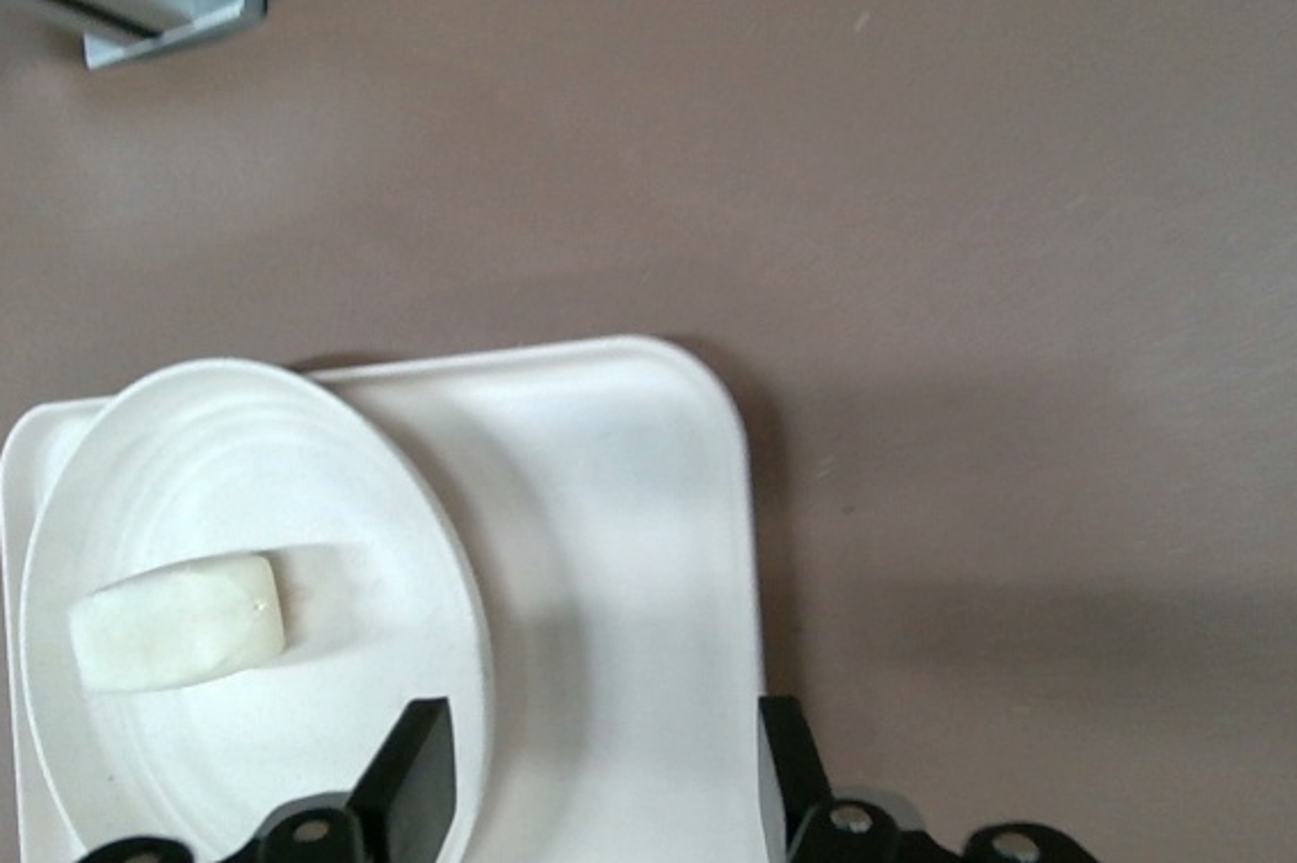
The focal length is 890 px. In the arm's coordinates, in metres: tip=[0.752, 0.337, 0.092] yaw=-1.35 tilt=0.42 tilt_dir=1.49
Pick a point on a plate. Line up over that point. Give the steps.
Plate: at (222, 457)
Where the gripper would land: (743, 633)
Gap right in the image ≈ -0.186 m
Gap up in the image ≈ 0.049 m
Image right, in the arm's axes = (cos(yaw), sin(yaw)) = (cos(-1.35), sin(-1.35)) = (0.219, -0.976)
Image up, in the arm's axes = (-sin(yaw), cos(yaw)) = (0.976, 0.219)
Move = gap right × image right + gap up × image up = -0.186 × (0.219, -0.976) + 0.049 × (0.976, 0.219) = (0.007, 0.192) m
Goal = tip + move = (0.752, 0.337) + (0.007, 0.192) = (0.759, 0.529) m
Length of the move = √(0.007² + 0.192²) = 0.192 m
Lined up before the move (within 0.02 m)? 0.192 ≥ 0.02, so no
